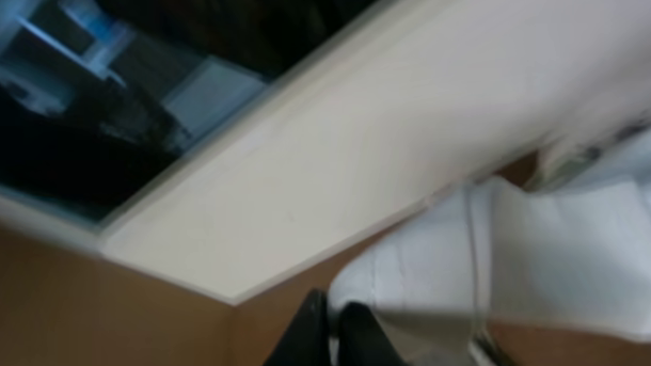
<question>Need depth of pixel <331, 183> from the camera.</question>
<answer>65.5 cm</answer>
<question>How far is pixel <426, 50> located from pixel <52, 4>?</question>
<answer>48.5 cm</answer>
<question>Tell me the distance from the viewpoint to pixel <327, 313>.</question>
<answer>7.9 cm</answer>
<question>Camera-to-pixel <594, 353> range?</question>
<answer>44.0 cm</answer>
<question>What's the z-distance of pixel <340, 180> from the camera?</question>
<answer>65.4 cm</answer>
